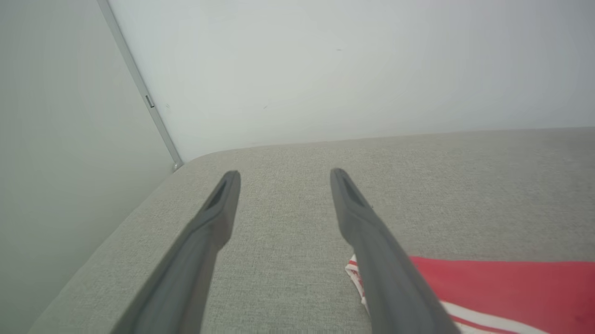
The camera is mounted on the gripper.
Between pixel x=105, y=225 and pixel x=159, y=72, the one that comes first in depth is pixel x=105, y=225.
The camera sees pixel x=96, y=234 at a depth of 20 inches.
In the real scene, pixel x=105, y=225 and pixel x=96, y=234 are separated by 1 inch, point to point.
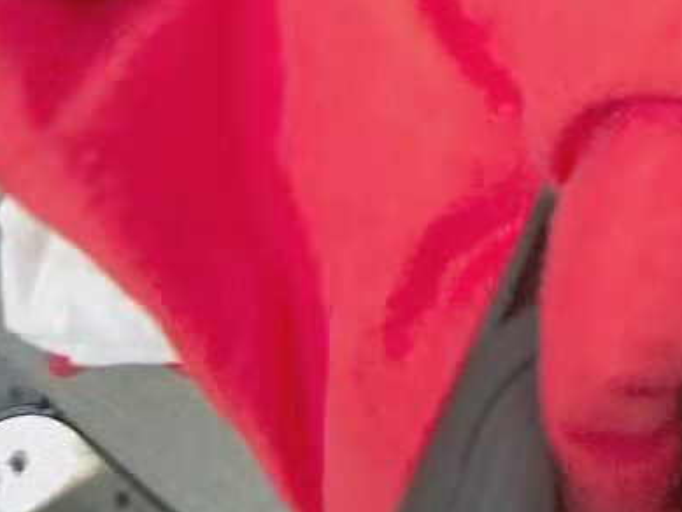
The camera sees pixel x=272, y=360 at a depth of 7 inches.
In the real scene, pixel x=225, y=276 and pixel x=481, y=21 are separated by 3 inches, point to point.
